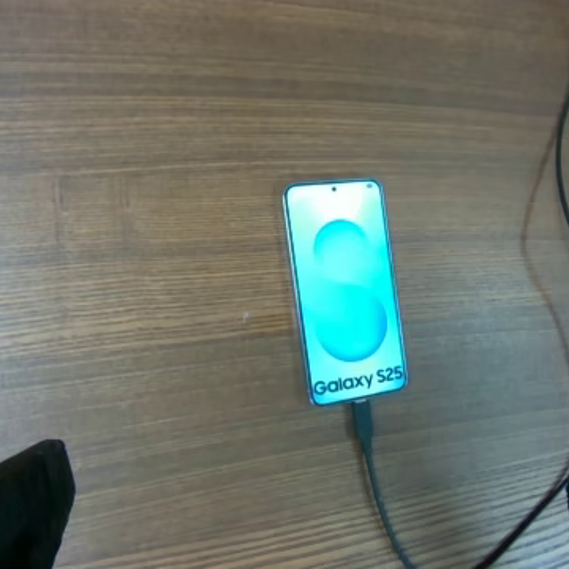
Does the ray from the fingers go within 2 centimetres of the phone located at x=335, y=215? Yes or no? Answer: no
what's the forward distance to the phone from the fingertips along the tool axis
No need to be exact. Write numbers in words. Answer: twenty-six centimetres
